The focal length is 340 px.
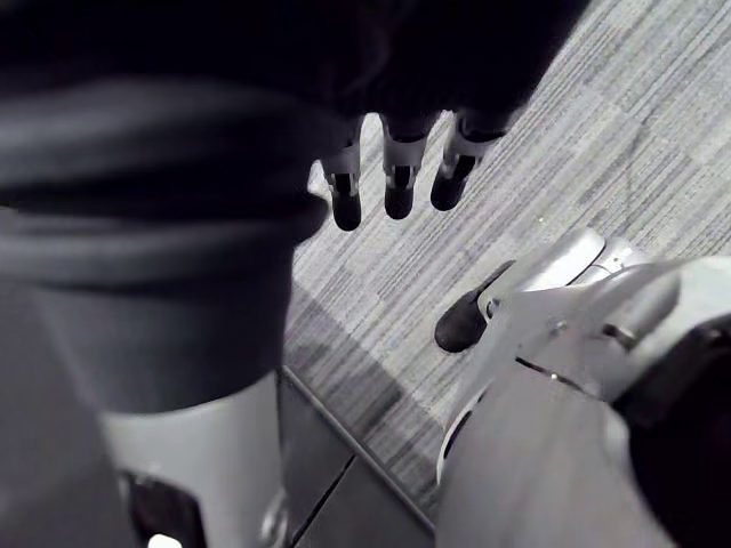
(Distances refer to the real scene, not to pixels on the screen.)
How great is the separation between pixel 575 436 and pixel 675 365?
34 millimetres

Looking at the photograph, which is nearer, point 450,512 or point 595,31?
point 450,512

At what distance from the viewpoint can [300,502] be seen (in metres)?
0.271

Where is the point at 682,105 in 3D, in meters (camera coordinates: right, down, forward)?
(0.487, -0.272, 0.503)

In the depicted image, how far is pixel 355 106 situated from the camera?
64mm

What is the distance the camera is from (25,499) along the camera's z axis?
15.4 cm

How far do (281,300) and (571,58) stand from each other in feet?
2.309

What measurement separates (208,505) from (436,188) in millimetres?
177

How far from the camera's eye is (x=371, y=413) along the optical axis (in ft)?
2.134

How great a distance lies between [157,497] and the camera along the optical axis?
69 mm

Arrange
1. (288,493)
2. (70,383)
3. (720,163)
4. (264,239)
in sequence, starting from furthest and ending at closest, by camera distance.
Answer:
(720,163), (288,493), (70,383), (264,239)

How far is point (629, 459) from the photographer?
89mm

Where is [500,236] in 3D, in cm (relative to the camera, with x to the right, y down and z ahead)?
(24.3, -8.5, 57.9)

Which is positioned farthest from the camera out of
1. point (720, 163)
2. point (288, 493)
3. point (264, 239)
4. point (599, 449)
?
point (720, 163)

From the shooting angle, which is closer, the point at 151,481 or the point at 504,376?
the point at 151,481

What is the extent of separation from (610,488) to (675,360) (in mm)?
43

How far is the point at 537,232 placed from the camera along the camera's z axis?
562mm

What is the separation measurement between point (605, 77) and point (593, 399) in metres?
0.644

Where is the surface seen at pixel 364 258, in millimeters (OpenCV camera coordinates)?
(15, -55, 656)

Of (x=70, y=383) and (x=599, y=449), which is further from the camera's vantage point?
(x=70, y=383)

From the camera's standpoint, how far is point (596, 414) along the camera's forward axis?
3.98 inches

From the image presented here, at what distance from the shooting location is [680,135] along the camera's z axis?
50.4 centimetres

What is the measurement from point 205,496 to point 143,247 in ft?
0.151
